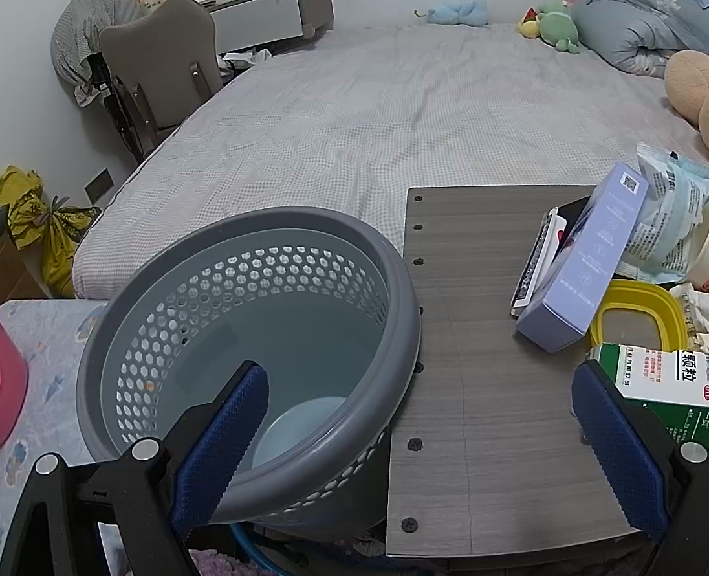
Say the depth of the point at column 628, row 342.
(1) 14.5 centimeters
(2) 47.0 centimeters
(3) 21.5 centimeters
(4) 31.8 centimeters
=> 3
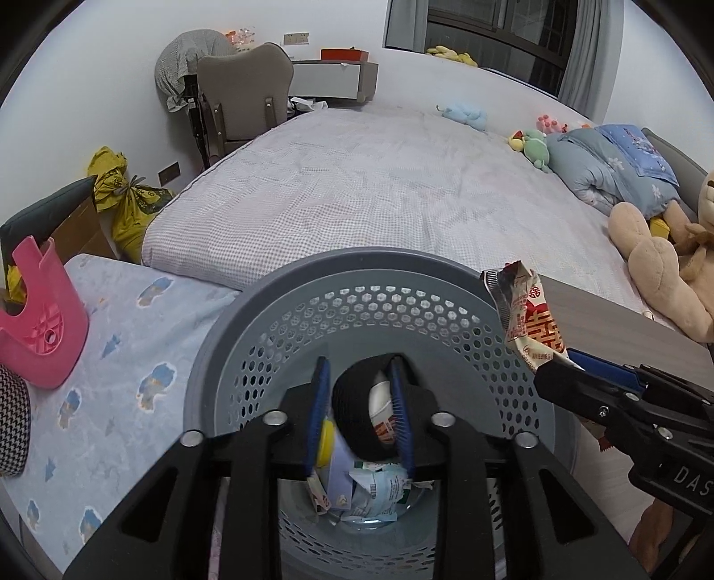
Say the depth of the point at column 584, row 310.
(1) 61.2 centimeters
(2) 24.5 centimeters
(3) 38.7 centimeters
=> 2
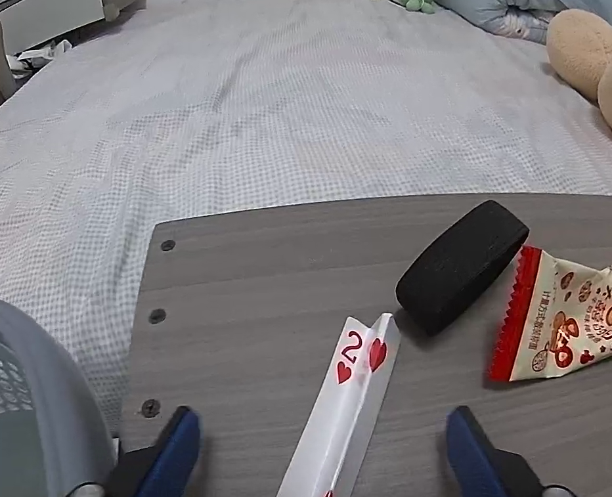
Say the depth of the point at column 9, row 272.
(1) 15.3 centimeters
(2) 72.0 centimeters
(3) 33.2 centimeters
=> 3
